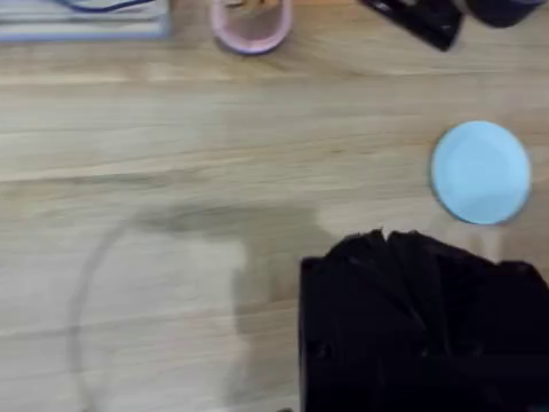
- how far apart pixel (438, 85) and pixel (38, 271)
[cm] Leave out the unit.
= 45.2
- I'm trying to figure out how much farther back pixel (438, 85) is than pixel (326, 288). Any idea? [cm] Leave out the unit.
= 31.2
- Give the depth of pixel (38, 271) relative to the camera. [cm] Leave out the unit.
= 38.9
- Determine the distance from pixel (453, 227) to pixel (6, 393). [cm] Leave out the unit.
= 45.7
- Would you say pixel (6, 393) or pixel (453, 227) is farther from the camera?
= pixel (453, 227)
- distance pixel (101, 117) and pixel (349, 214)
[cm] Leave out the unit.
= 26.6
